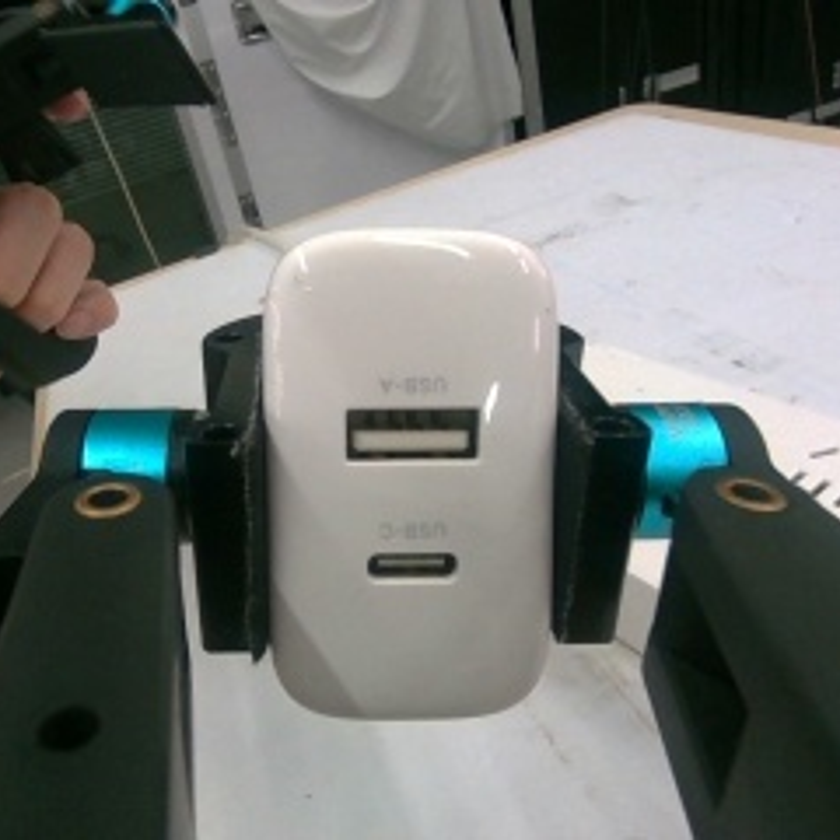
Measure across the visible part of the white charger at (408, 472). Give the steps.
Real size ≈ 3.4 cm
Edges: (271, 472), (551, 472)
Size in pixels = 551 - 271 = 280 px
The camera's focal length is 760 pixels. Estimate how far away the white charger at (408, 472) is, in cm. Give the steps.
Depth = focal length · real size / size in pixels = 760 · 3.4 / 280 = 9.2 cm
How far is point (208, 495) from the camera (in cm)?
8.5
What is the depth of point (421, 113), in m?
1.74
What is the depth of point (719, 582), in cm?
6.7
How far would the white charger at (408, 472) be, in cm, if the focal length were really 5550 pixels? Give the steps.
Depth = focal length · real size / size in pixels = 5550 · 3.4 / 280 = 67.4 cm
